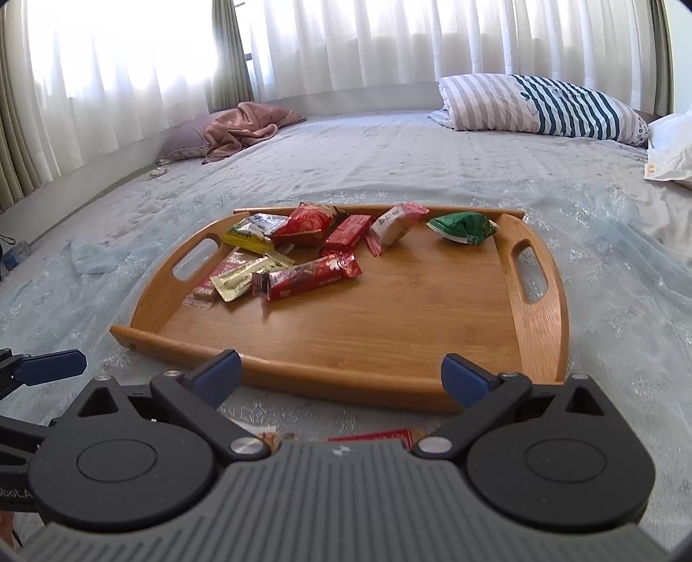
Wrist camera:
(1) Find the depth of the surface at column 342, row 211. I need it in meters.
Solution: 0.371
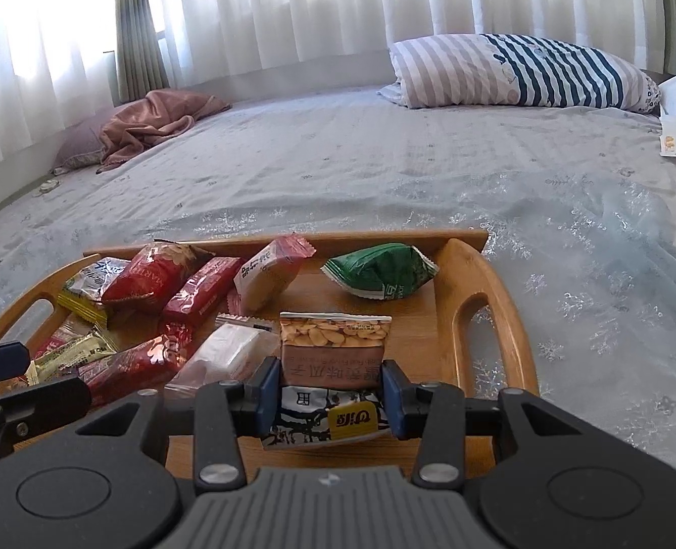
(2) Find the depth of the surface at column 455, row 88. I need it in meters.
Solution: 0.846
